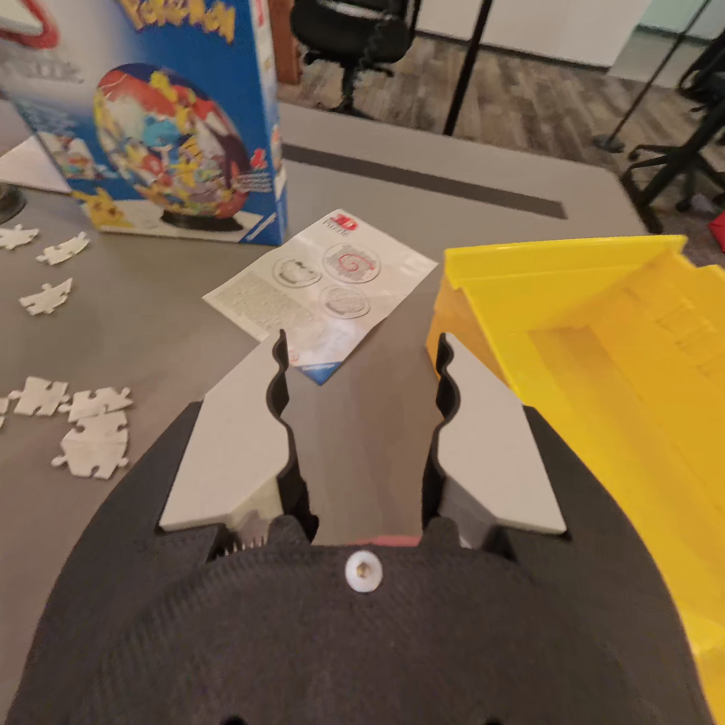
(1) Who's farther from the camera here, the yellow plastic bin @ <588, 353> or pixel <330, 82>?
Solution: pixel <330, 82>
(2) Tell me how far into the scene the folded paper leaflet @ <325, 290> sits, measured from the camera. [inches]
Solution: 12.3
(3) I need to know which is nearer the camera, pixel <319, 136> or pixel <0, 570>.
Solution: pixel <0, 570>
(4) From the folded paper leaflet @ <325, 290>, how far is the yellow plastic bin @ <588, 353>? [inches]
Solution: 10.7
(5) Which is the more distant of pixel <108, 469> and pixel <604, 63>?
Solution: pixel <604, 63>
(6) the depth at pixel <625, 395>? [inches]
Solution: 11.1
